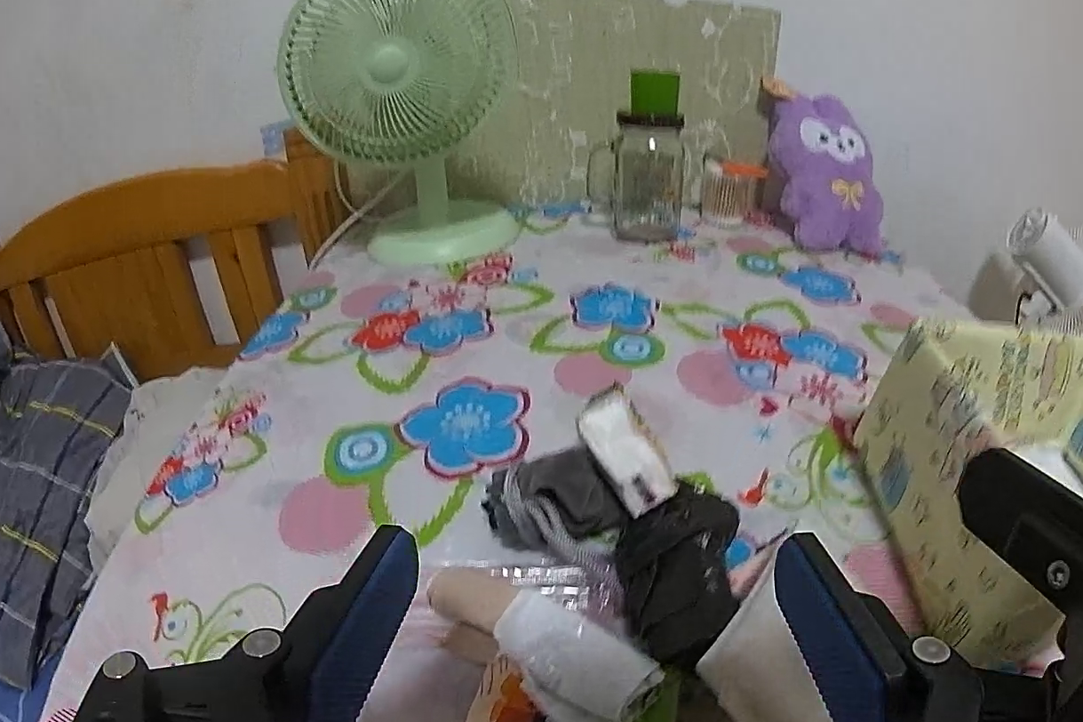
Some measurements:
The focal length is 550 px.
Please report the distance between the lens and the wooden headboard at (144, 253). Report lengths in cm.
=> 61.6 centimeters
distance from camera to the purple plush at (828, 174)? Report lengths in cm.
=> 55.8 centimeters
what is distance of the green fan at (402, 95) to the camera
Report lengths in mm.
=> 394 millimeters
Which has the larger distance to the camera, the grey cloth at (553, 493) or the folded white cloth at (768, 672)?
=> the grey cloth
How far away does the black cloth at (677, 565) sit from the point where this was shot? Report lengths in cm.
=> 20.6 centimeters
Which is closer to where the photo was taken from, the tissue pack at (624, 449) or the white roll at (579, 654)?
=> the white roll
